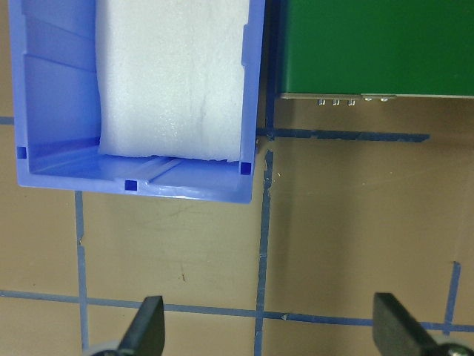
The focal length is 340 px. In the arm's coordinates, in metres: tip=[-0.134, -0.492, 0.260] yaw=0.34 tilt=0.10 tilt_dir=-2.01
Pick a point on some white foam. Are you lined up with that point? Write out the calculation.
White foam: pixel (170, 70)
Going straight down, the gripper lands at: (264, 188)
Gap right in the picture ≈ -0.105 m
Gap up in the picture ≈ 0.137 m
Picture right, in the arm's axes = (cos(yaw), sin(yaw)) = (cos(0.34), sin(0.34)) = (0.943, 0.333)
Picture up, in the arm's axes = (-sin(yaw), cos(yaw)) = (-0.333, 0.943)
Move = gap right × picture right + gap up × picture up = -0.105 × (0.943, 0.333) + 0.137 × (-0.333, 0.943) = (-0.145, 0.094) m
Target = tip + move = (-0.134, -0.492) + (-0.145, 0.094) = (-0.279, -0.398) m
Distance to move = √((-0.145)² + 0.094²) = 0.173 m
Lined up (within 0.02 m)? 0.173 ≥ 0.02, so no
